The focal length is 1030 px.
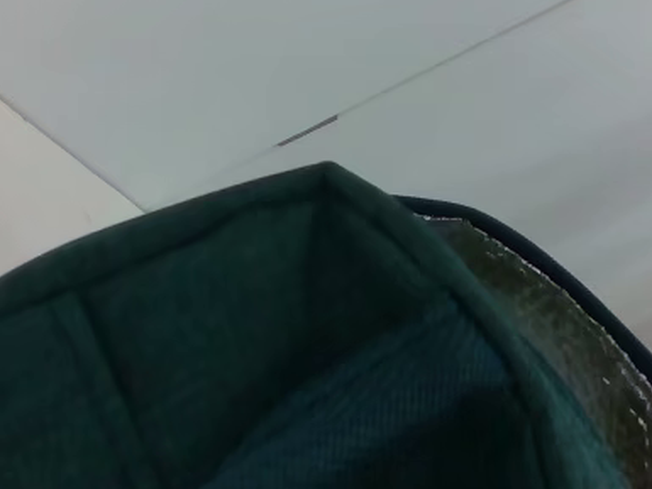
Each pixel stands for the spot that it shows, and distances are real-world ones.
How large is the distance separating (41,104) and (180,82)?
7.7 cm

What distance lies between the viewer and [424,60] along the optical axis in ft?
2.144

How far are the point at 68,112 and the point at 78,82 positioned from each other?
2.6cm

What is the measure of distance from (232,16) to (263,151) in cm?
15.6

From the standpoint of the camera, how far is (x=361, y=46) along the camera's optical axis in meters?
0.610

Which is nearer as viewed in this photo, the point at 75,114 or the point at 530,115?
the point at 75,114

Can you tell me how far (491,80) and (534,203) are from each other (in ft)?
0.939

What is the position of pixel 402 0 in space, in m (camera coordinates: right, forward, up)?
(0.043, 0.583, 0.138)

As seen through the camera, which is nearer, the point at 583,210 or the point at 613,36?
the point at 613,36

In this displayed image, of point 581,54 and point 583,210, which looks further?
point 583,210

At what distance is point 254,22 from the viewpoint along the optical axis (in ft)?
1.798

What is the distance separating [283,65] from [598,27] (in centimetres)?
23.8

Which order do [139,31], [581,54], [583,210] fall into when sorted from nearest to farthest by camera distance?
1. [139,31]
2. [581,54]
3. [583,210]

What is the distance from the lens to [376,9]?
22.85 inches

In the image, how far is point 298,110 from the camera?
0.651 meters

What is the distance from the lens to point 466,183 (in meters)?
0.872

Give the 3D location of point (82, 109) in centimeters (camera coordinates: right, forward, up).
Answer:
(-13.3, 56.0, 7.4)

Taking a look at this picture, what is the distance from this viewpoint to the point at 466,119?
757mm

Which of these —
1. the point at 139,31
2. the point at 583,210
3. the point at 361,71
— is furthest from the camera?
the point at 583,210

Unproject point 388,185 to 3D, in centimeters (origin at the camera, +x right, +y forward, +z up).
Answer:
(4.9, 81.4, 4.7)

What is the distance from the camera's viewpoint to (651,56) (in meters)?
0.779

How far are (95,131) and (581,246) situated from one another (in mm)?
724

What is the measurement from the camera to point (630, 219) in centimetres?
114.7
